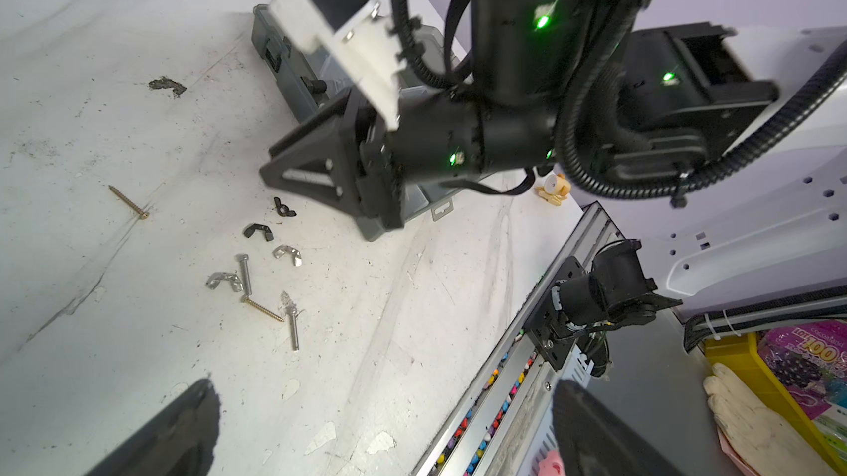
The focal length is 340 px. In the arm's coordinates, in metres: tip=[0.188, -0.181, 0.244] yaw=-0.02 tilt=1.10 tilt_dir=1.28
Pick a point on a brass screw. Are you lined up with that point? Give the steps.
Brass screw: pixel (115, 189)
Spot straight below the gripper: (248, 428)
Error right in the image ≈ -0.142 m
Error up in the image ≈ 0.161 m
Image right, in the arm's axes = (cos(yaw), sin(yaw)) = (cos(-0.02), sin(-0.02)) = (1.000, -0.020)
Image up, in the arm's axes = (-sin(yaw), cos(yaw)) = (0.020, 1.000)
Move = error right * image right + error up * image up = -0.142 * (1.000, -0.020) + 0.161 * (0.020, 1.000) = (-0.139, 0.164) m
Target = tip + move = (0.188, -0.181) + (-0.139, 0.164) = (0.049, -0.017) m
Length of the move = sqrt((-0.139)^2 + 0.164^2) = 0.215 m
Lined up (within 0.02 m)? 0.215 >= 0.02, so no
